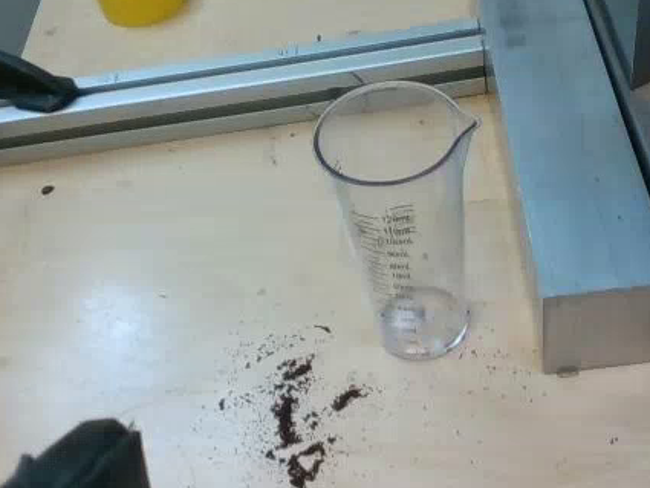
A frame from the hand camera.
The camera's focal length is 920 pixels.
Looking at this photo, what's the depth of the thinner rail at <201, 89> in centimetres? Digits only.
=> 51.2
For this image, determine the depth of the spot at <20, 318>. (Unit: centimetres) Digits only.
=> 45.8
From where the camera stands, is the spot at <28, 484> or the thick aluminium bar at <569, 143> closer?
=> spot at <28, 484>
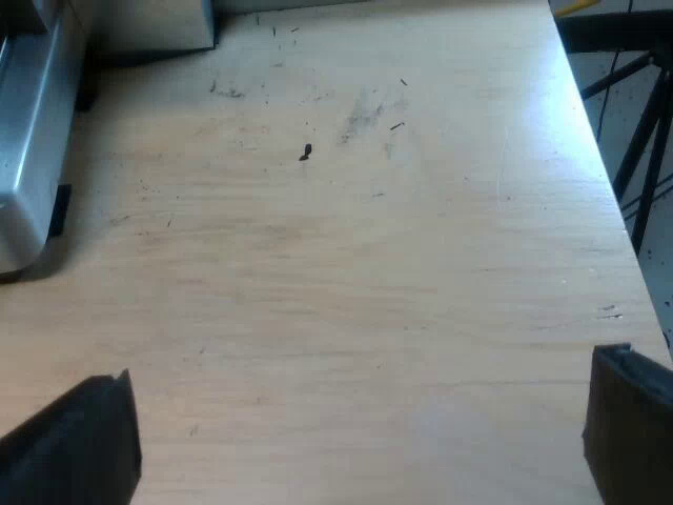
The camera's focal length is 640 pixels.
Looking at this photo, what's the depth of the machine at <29, 136> in centimetres? Digits only.
=> 32.1
For this image, determine the depth of the spot at <505, 159>. (Unit: centimetres) Digits only.
=> 36.0
From where the camera stands, is the spot at <509, 172> or the spot at <92, 97> closer?
=> spot at <509, 172>
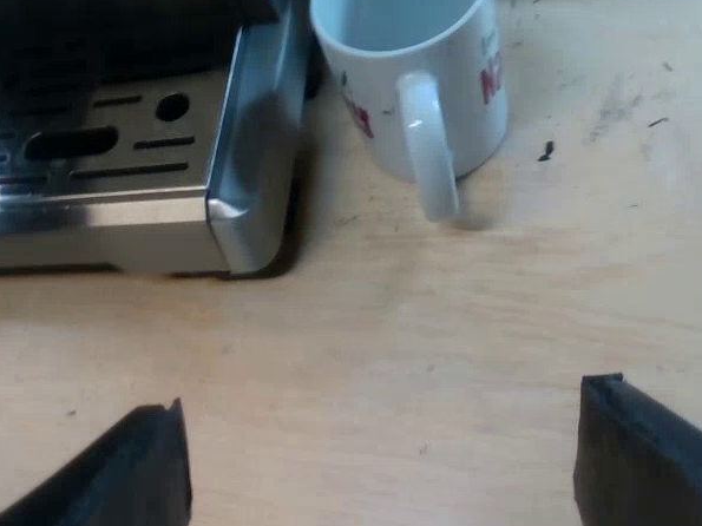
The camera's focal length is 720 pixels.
Looking at this photo, what's the depth of the spot at <76, 230> in centimetres? Digits only.
=> 36.6
For this image, determine the depth of the wooden table at <388, 329>. (Unit: centimetres) Digits only.
=> 34.8
From where the camera stands, is the mug at <419, 77> or the drip tray at <105, 163> closer?
=> mug
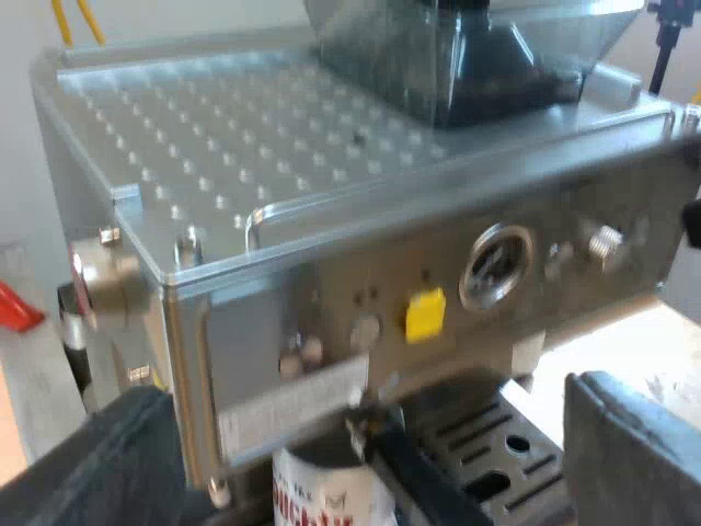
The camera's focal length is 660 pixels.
Looking at this photo, what's the depth of the espresso machine at <329, 307> in centimetres? Digits only.
=> 26.2
For this image, determine the depth of the slotted drip tray at <498, 449>. (Unit: centimetres) Digits only.
=> 51.5
From where the camera stands, is the bean hopper at <471, 55> or the mug at <323, 493> closer?
=> bean hopper
